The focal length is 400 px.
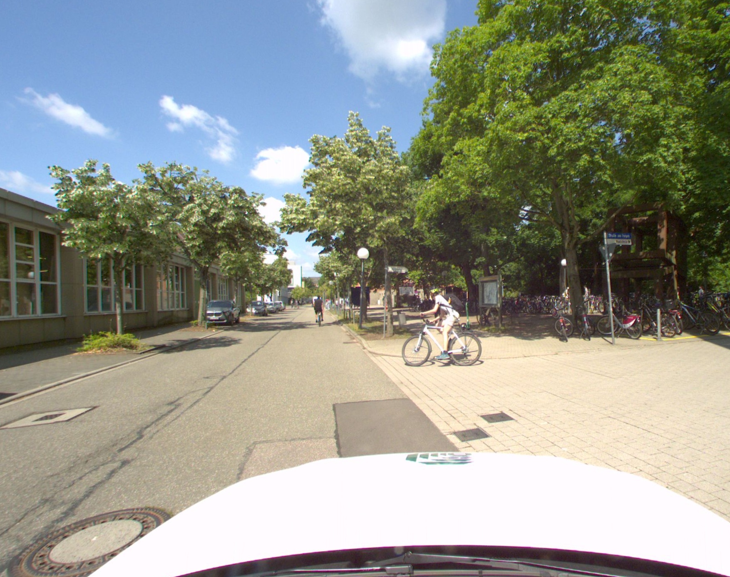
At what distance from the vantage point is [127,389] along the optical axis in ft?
26.4

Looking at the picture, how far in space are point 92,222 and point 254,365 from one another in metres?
6.79

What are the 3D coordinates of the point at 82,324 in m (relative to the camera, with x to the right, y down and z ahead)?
(-10.81, 1.41, 18.01)

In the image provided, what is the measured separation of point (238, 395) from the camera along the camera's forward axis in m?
6.83

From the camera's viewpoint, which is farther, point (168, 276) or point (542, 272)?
point (542, 272)

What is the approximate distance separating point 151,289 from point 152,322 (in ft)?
6.00

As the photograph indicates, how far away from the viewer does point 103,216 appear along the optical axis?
1255 centimetres

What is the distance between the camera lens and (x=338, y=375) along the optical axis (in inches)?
327

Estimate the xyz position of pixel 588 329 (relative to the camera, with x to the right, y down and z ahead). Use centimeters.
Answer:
(636, 115, 1050)

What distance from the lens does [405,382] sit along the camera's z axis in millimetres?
7224

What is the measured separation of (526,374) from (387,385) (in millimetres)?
2564

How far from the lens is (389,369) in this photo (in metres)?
8.92

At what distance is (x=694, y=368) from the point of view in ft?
20.7

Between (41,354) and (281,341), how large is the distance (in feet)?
22.6

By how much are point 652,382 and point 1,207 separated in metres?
17.5

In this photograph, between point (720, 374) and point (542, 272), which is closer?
point (720, 374)

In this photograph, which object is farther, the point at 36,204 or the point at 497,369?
the point at 36,204

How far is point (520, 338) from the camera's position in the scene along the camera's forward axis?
11978 mm

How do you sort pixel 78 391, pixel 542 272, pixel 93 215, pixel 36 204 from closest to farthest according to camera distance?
pixel 78 391
pixel 93 215
pixel 36 204
pixel 542 272

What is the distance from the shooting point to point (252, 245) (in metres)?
24.1

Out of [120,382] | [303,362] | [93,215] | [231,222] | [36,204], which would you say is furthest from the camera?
[231,222]

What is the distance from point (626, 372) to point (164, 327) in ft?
88.2

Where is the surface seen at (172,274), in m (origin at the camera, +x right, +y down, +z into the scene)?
(-12.73, -0.87, 30.37)
